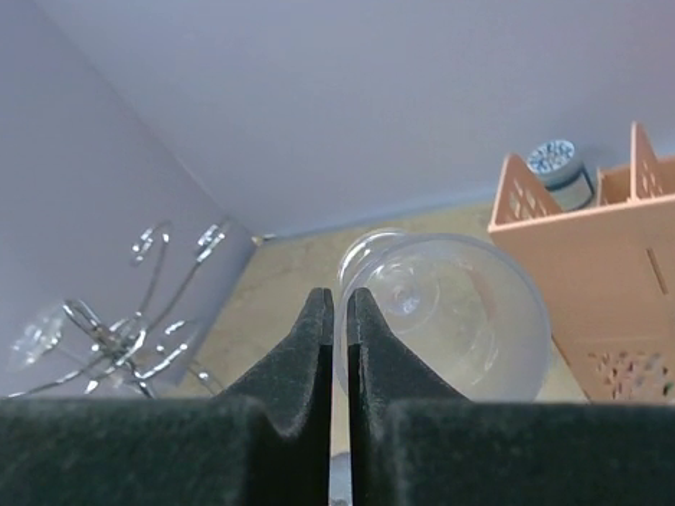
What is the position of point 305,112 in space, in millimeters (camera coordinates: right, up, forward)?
(-48, 212, 851)

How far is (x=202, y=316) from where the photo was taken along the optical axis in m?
1.03

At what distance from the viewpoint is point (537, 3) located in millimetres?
610

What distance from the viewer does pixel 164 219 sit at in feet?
3.29

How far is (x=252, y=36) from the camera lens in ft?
2.56

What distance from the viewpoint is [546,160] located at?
0.68m

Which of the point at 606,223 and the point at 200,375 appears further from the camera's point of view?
the point at 200,375

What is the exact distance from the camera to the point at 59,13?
87.5 centimetres

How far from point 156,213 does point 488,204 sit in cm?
56.5

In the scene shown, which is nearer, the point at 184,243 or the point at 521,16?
the point at 521,16

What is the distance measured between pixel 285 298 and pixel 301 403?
85.4 centimetres

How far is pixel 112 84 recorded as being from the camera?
3.132 ft

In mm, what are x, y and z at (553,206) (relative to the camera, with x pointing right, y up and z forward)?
(164, 36, 426)

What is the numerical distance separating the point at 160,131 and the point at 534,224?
83.1 cm

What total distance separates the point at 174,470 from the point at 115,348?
0.39 m

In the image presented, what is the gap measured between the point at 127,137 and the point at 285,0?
1.319 feet

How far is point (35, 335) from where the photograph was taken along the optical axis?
80.9 centimetres

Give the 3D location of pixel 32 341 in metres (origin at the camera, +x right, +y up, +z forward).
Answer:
(-0.433, -0.125, 0.805)

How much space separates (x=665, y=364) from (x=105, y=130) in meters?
0.87

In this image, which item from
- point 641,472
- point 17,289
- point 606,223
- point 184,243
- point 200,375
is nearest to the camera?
point 641,472

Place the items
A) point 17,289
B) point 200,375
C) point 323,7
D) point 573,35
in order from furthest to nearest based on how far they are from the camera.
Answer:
1. point 200,375
2. point 17,289
3. point 323,7
4. point 573,35

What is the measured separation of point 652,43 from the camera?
0.60 metres

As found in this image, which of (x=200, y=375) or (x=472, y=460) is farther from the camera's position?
(x=200, y=375)
